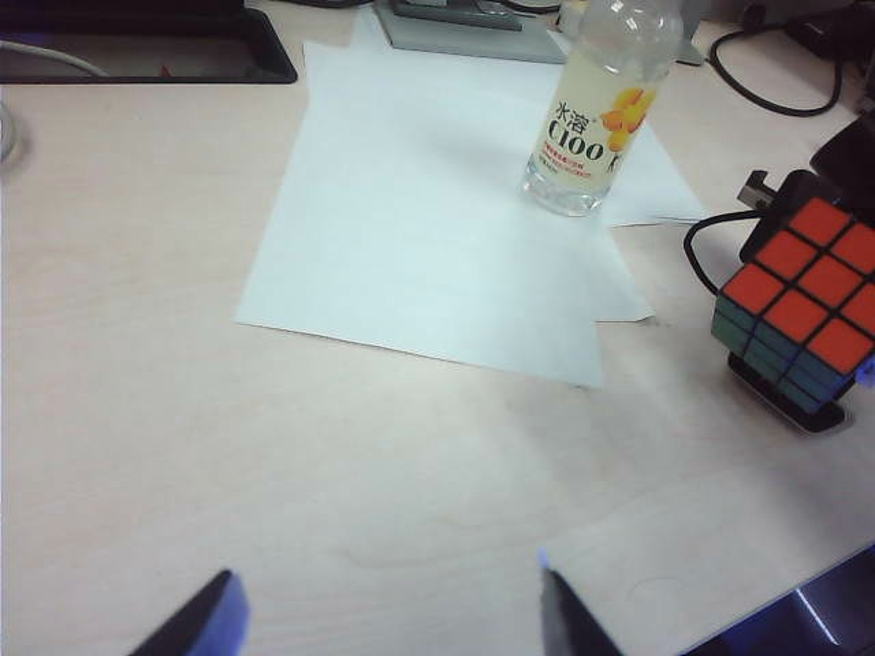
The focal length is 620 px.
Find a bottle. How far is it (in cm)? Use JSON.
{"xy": [626, 47], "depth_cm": 37.2}
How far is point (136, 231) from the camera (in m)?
0.351
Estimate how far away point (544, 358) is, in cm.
36.5
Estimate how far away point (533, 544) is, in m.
0.290
